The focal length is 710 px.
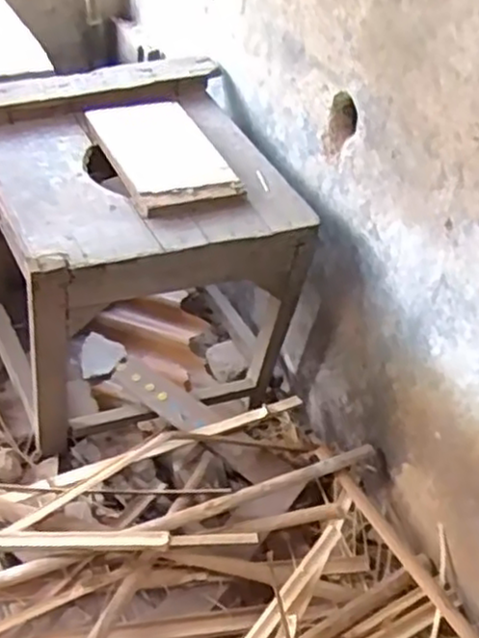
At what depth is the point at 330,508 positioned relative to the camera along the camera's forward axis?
42.96 inches

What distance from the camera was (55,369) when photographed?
1068mm

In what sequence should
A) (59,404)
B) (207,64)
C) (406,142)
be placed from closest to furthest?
(406,142), (59,404), (207,64)

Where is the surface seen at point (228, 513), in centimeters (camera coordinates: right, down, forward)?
(-1.7, 30.6, 109.0)

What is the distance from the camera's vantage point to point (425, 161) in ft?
3.002

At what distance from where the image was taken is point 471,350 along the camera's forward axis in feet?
3.060

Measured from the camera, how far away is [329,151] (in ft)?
3.618

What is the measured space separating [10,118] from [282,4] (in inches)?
17.32

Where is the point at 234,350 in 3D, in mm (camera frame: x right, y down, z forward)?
(-10, 64, 1392)

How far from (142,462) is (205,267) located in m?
0.382

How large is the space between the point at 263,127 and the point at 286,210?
0.221 metres

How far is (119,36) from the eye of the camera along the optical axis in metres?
1.544

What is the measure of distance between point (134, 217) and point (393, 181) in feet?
1.163

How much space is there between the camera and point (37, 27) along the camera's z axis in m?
1.508

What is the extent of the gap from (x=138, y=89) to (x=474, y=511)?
84.3cm

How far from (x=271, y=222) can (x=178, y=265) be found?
158 mm

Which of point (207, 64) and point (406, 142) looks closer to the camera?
point (406, 142)

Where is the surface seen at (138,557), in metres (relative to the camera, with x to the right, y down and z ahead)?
(-0.147, 0.347, 0.997)

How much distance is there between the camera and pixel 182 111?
1.174 metres

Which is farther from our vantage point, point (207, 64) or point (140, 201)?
point (207, 64)

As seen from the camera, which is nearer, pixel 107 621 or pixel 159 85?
pixel 107 621

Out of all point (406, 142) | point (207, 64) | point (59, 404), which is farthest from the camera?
point (207, 64)

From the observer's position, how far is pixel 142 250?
3.116 ft
